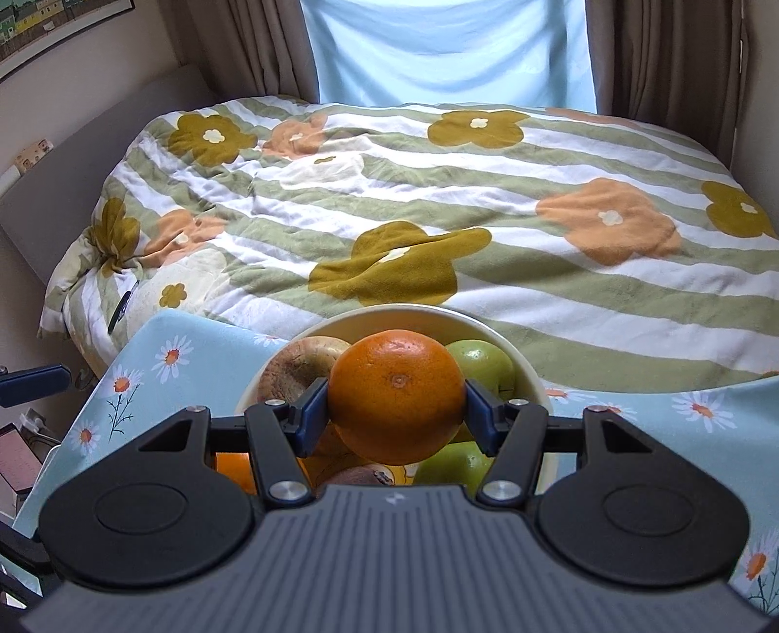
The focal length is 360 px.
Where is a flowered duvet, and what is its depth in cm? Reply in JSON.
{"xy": [604, 242], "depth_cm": 53.1}
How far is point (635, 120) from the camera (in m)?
0.934
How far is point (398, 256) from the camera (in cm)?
58.8
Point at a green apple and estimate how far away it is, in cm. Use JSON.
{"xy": [461, 462], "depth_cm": 15.7}
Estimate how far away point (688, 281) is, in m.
0.446
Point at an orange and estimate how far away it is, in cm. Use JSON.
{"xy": [396, 390], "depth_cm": 11.5}
